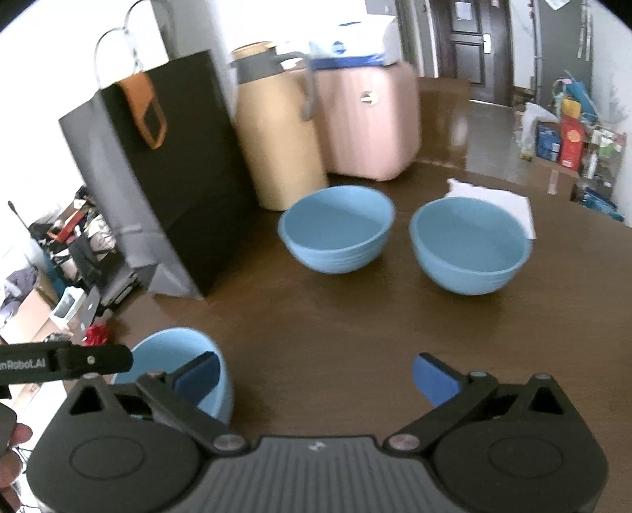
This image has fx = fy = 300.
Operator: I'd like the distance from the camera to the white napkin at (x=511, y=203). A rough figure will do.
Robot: Approximately 46 cm.
